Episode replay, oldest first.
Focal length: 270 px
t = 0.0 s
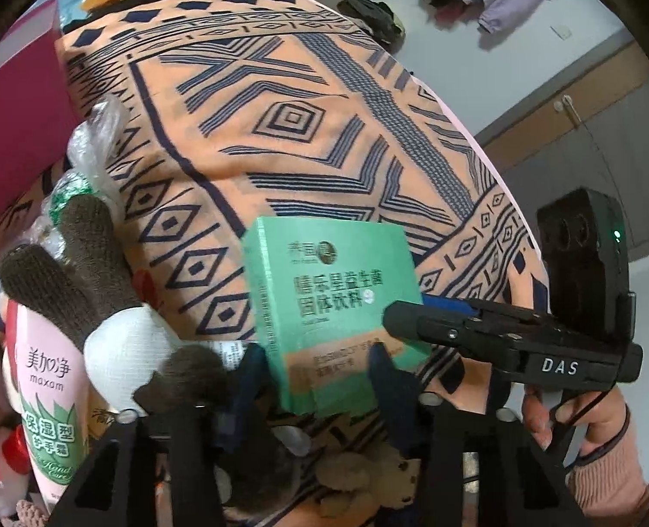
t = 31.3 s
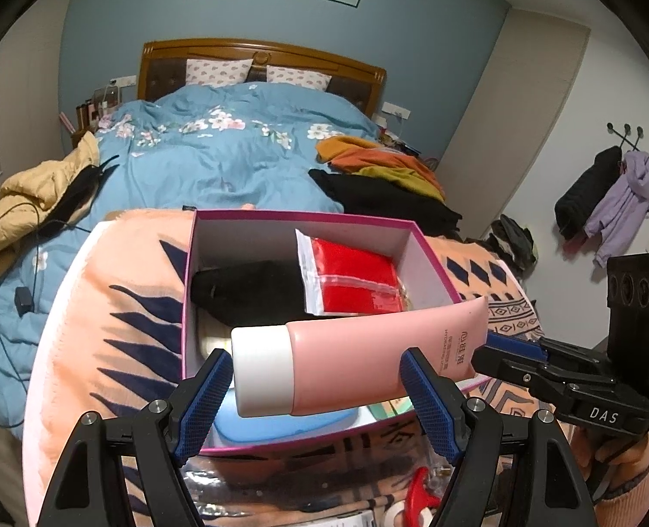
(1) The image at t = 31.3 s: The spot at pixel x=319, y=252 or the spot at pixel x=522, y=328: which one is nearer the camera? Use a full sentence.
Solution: When the spot at pixel x=319, y=252 and the spot at pixel x=522, y=328 are compared by distance to the camera, the closer is the spot at pixel x=319, y=252.
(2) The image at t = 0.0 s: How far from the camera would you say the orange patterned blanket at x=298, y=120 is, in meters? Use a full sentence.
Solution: Along the camera's viewing axis, the orange patterned blanket at x=298, y=120 is 0.197 m out.
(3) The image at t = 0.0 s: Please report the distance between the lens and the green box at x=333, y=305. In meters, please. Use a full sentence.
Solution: The green box at x=333, y=305 lies at roughly 0.124 m from the camera.
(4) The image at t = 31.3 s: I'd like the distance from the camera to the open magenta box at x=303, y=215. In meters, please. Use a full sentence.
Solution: The z-distance from the camera to the open magenta box at x=303, y=215 is 0.311 m.
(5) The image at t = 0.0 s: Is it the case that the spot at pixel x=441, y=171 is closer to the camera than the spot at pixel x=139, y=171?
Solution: No.
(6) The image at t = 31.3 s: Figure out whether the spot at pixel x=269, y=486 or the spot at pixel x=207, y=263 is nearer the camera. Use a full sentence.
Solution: Of the spot at pixel x=207, y=263 and the spot at pixel x=269, y=486, nearest the camera position is the spot at pixel x=269, y=486.
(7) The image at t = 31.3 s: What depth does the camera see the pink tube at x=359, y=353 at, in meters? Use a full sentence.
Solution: As far as I can tell, the pink tube at x=359, y=353 is 0.111 m from the camera.
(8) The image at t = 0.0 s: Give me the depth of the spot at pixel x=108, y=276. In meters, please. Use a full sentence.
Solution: The camera sees the spot at pixel x=108, y=276 at a depth of 0.078 m.
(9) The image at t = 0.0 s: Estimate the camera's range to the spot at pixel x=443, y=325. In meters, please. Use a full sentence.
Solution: The spot at pixel x=443, y=325 has a depth from the camera of 0.118 m.
